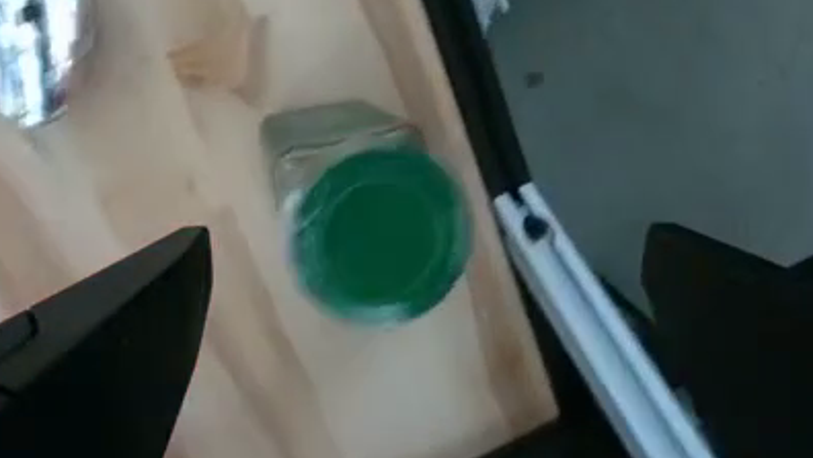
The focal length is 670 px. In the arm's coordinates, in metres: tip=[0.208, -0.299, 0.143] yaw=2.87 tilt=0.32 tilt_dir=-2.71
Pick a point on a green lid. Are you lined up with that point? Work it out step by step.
Green lid: at (378, 255)
Spot straight below the gripper: (366, 190)
Gap right in the picture: about 0.002 m
Gap up in the picture: about -0.015 m
Picture right, in the arm's axes = (cos(yaw), sin(yaw)) = (cos(2.87), sin(2.87)) = (-0.963, 0.268)
Picture up, in the arm's axes = (-sin(yaw), cos(yaw)) = (-0.268, -0.963)
Move = gap right * picture right + gap up * picture up = 0.002 * (-0.963, 0.268) + (-0.015) * (-0.268, -0.963) = (0.002, 0.015) m
Target = tip + move = (0.208, -0.299) + (0.002, 0.015) = (0.210, -0.284) m
Distance to move = sqrt(0.002^2 + 0.015^2) = 0.015 m
Lined up (within 0.02 m)? 0.015 < 0.02, so yes
